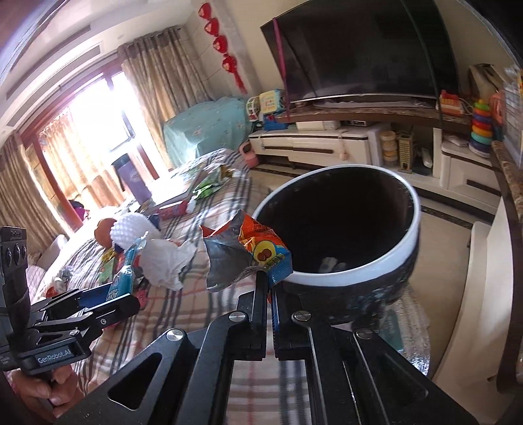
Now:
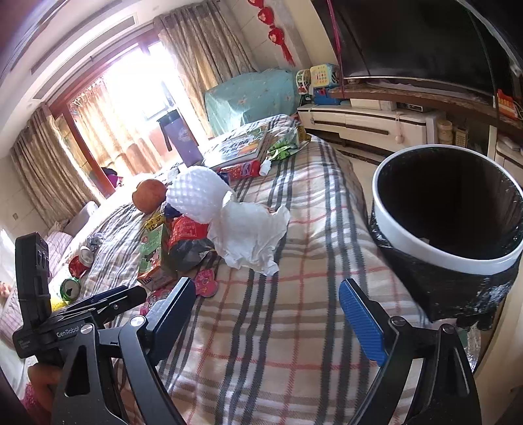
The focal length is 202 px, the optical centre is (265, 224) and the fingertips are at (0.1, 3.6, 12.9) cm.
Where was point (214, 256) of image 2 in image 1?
[146, 280]
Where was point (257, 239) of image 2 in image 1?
[168, 266]
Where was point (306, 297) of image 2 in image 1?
[195, 306]
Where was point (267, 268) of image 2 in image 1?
[174, 285]
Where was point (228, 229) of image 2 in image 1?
[148, 260]
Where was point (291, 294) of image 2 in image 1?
[188, 304]
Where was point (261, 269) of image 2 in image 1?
[171, 286]
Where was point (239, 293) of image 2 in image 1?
[159, 305]
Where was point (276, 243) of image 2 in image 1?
[181, 268]
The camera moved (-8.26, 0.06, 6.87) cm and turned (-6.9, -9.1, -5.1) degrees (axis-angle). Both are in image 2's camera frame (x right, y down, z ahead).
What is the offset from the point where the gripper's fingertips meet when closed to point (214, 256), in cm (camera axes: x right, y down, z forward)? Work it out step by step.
Match in image 1: (146, 280)
Lens distortion: too large to triangulate
Depth by eye ≈ 23.4 cm
Right of the camera ≈ -6.1 cm
Down from the camera ≈ 3.8 cm
Offset = (right, down, depth) - fingertips = (-6.1, 3.8, 23.4) - (0.1, 3.6, 12.9) = (-6.2, 0.2, 10.5) cm
Between the fingers? no
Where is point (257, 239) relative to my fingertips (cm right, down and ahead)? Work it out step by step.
Match in image 1: (168, 266)
Lens distortion: too large to triangulate
Depth by eye ≈ 18.4 cm
Right of the camera = (x - centre x) * depth / focal length = (257 - 265) * 18.4 / 202 = -0.7 cm
Down from the camera = (y - centre y) * depth / focal length = (239 - 224) * 18.4 / 202 = 1.4 cm
Offset = (right, down, depth) - fingertips = (-0.7, 1.4, 18.4) - (0.1, 3.6, 12.9) = (-0.8, -2.2, 5.5) cm
Between the fingers? no
